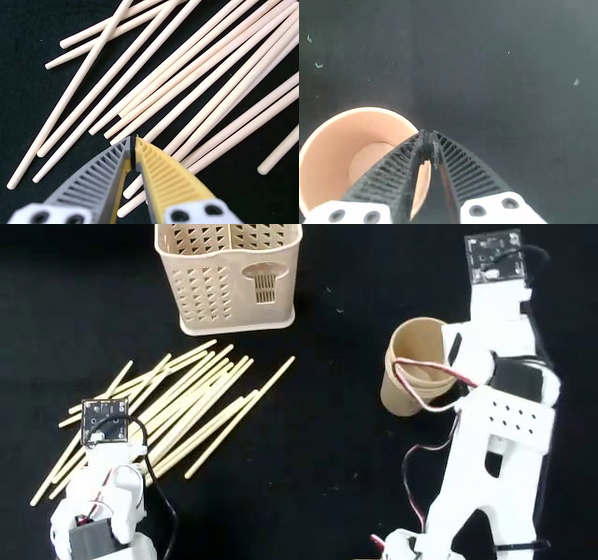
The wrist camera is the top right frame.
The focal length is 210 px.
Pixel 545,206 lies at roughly 10.4 inches from the camera.
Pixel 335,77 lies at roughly 9.4 inches from the camera.
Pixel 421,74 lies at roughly 10.5 inches from the camera.
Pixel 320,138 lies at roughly 5.4 inches from the camera.
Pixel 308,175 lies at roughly 5.2 inches from the camera.
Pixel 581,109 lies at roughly 12.5 inches from the camera.
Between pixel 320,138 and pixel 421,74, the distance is 6.0 inches.
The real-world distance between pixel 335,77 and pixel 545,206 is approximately 11.6 inches.
